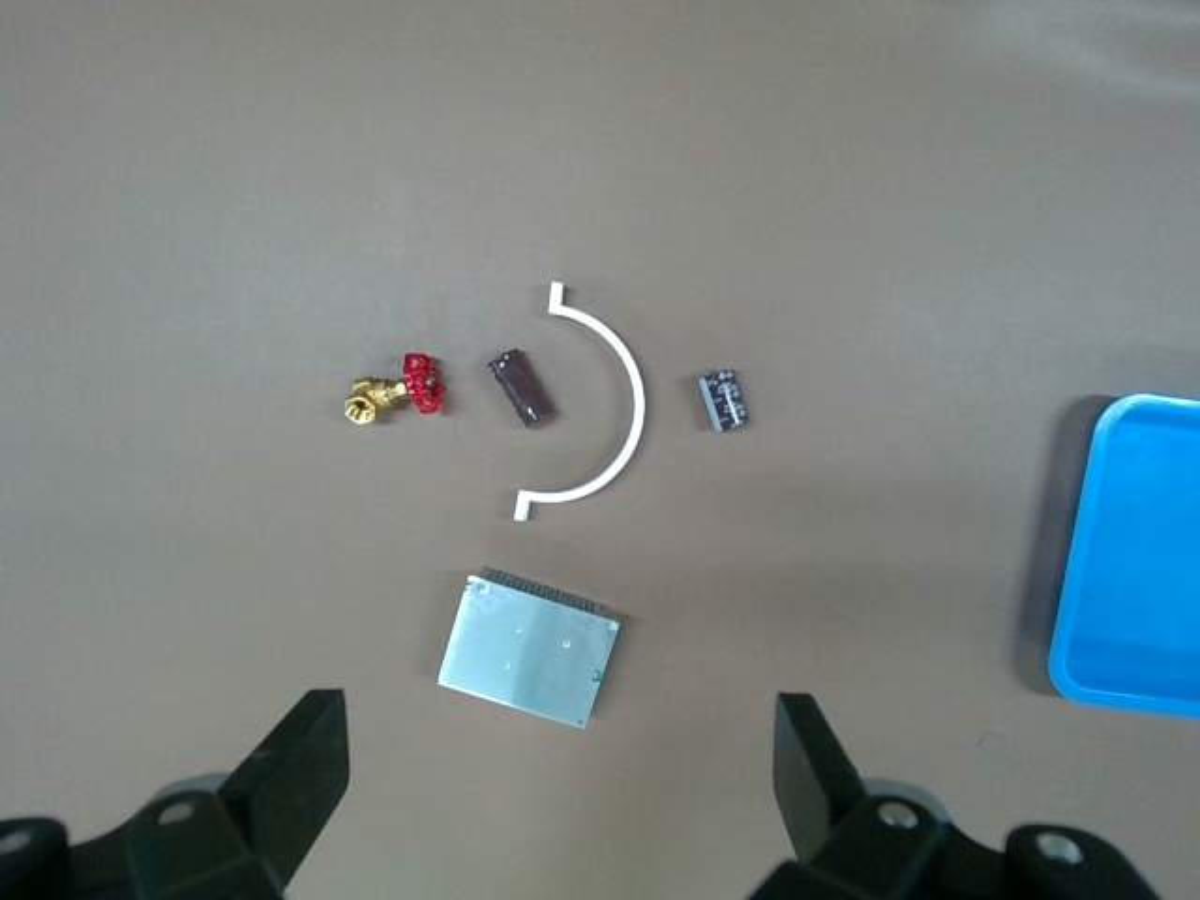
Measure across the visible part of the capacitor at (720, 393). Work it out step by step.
Actual span ≈ 4.9 cm
Edge pixels: (714, 371), (731, 428)
Span in pixels = √((731 - 714)² + (428 - 371)²) = 59 px
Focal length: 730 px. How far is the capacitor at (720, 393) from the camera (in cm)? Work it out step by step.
Distance = focal length × actual span / span in pixels = 730 × 4.9 / 59 = 60.6 cm
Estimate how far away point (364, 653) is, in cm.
63.8
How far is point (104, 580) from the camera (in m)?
0.63
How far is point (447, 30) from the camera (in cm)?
58.5
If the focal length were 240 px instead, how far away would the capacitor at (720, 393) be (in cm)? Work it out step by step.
Distance = focal length × actual span / span in pixels = 240 × 4.9 / 59 = 19.9 cm
